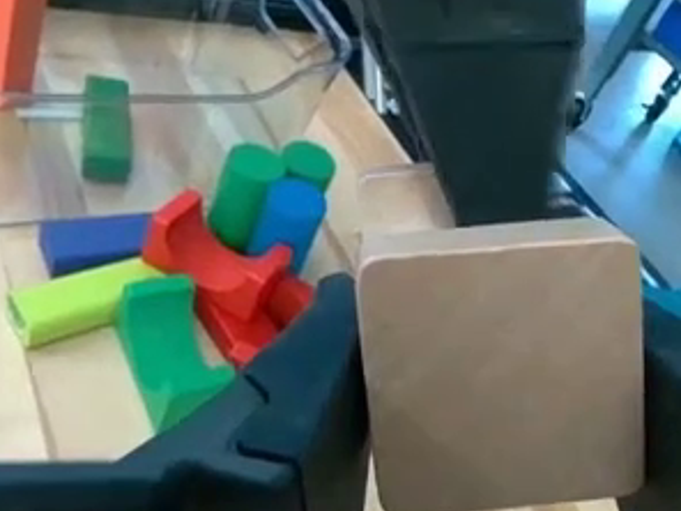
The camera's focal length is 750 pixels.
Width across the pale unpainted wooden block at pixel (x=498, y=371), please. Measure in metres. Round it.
0.03
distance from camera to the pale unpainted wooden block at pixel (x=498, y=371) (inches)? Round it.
3
